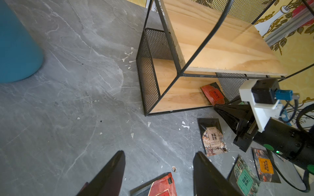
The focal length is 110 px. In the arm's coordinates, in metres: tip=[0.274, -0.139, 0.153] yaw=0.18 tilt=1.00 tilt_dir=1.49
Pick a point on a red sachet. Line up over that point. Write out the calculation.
Red sachet: at (163, 186)
Spot straight below the gripper: (130, 156)
Gap right in the picture ≈ 0.068 m
Gap up in the picture ≈ -0.047 m
Picture right, in the arm's axes = (cos(yaw), sin(yaw)) = (cos(0.18), sin(0.18)) = (0.984, 0.179)
Picture up, in the arm's axes = (-sin(yaw), cos(yaw)) = (-0.179, 0.984)
Move = gap right · picture right + gap up · picture up = 0.068 · (0.984, 0.179) + (-0.047) · (-0.179, 0.984) = (0.075, -0.034) m
New position = tip + move = (0.274, -0.139) + (0.075, -0.034) = (0.349, -0.173) m
Distance to move = √(0.075² + (-0.034)²) = 0.082 m
Lined up before moving (within 0.02 m)? 0.082 ≥ 0.02, so no
